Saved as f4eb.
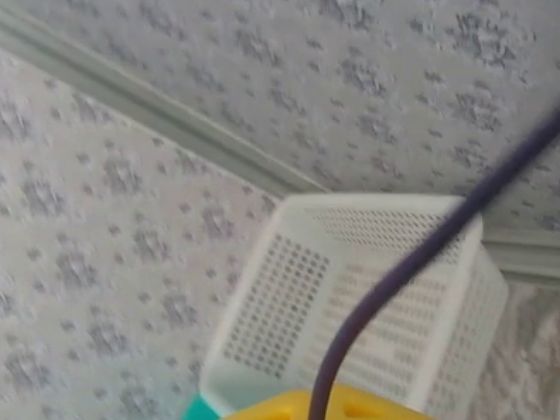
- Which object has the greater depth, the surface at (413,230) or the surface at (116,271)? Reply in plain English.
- The surface at (116,271).
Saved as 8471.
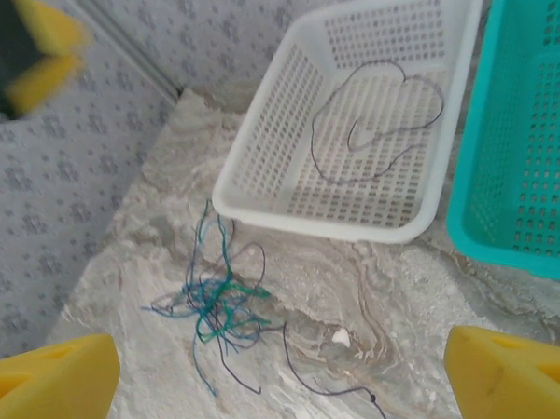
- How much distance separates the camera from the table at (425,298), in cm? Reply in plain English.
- Roughly 38.4 cm from the viewpoint.
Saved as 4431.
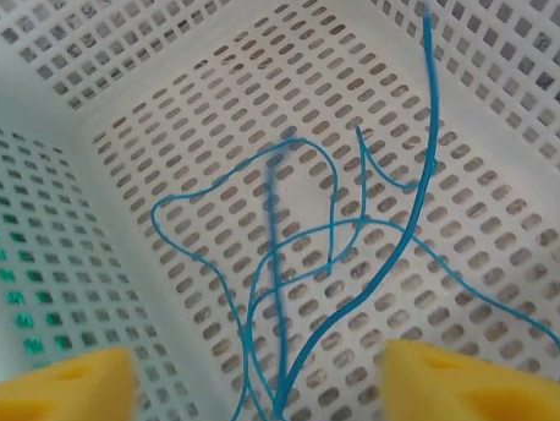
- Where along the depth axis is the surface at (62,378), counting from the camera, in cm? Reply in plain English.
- Maybe 7.7 cm.
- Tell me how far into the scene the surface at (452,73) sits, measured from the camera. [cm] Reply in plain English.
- Depth: 25.3 cm.
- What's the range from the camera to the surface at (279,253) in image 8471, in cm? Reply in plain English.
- Approximately 49.7 cm.
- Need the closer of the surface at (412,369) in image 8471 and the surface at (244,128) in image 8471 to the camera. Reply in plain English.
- The surface at (412,369) in image 8471, it seems.
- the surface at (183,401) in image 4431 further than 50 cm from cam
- no
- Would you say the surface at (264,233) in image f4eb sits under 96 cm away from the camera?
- yes
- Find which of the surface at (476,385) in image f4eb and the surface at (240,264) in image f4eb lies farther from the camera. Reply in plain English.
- It would be the surface at (240,264) in image f4eb.
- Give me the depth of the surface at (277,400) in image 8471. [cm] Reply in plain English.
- 40.5 cm from the camera.
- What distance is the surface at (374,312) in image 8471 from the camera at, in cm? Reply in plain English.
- 40.1 cm, roughly.
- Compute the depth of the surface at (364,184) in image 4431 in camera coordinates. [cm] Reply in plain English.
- I'd say 25.5 cm.
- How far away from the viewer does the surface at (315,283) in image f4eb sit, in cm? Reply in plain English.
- 71.7 cm from the camera.
